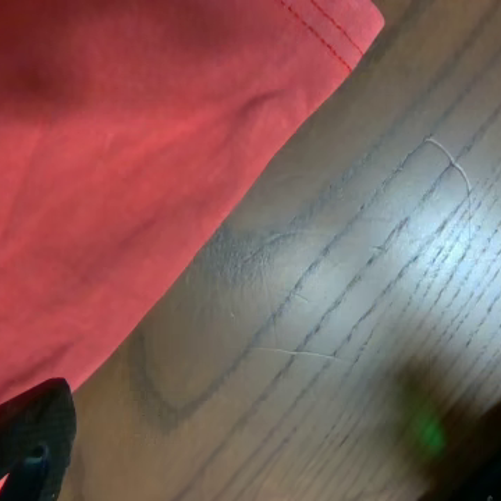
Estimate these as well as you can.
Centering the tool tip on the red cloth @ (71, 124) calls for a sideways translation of eight centimetres to the left.
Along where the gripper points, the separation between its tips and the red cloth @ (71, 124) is ten centimetres.
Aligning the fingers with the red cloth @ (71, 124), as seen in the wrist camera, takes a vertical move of four centimetres up.
